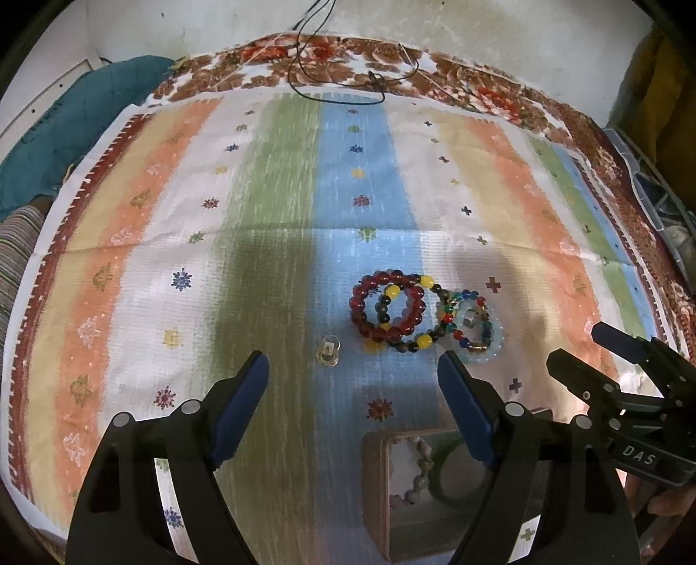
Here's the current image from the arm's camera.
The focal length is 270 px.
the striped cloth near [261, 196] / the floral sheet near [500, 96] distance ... 77.2 centimeters
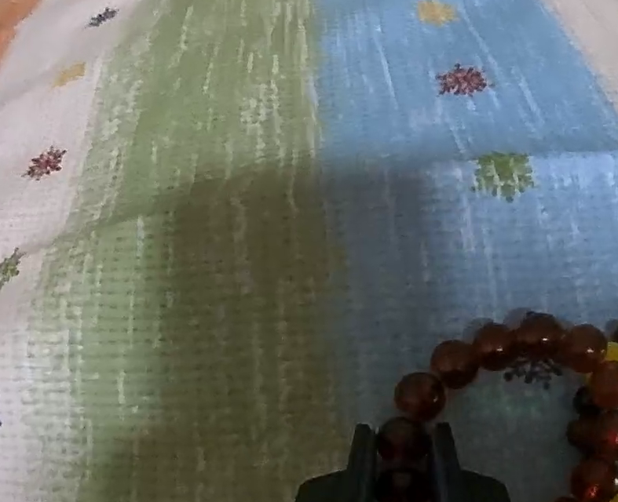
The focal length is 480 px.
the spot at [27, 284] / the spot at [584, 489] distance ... 19.6 centimeters
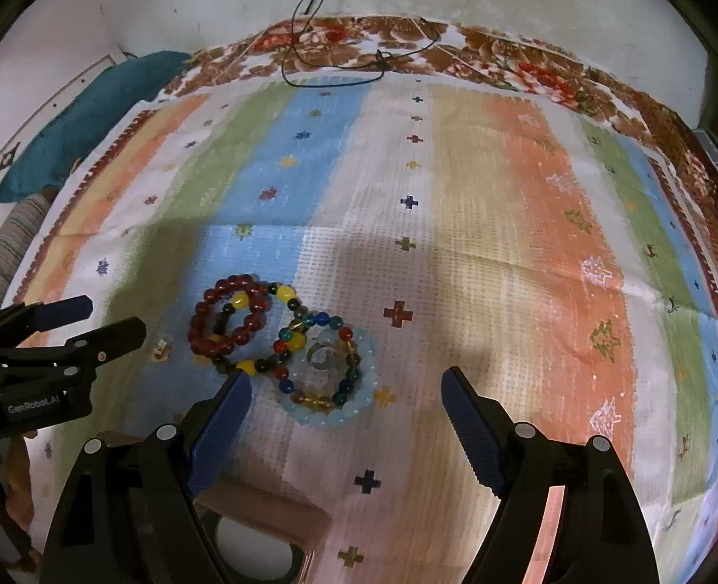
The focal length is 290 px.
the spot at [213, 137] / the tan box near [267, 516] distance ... 46.0 centimeters
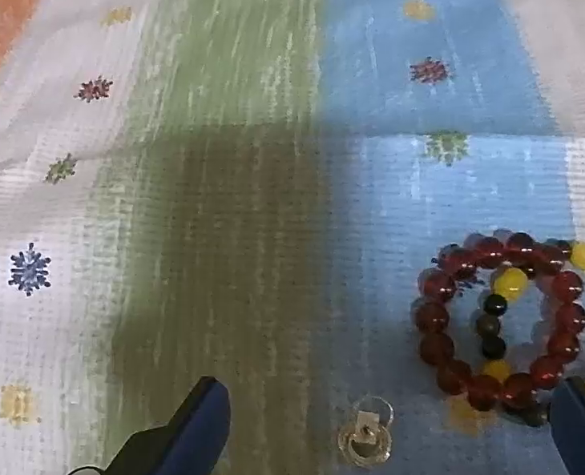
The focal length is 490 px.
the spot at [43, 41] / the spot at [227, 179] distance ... 19.2 centimeters
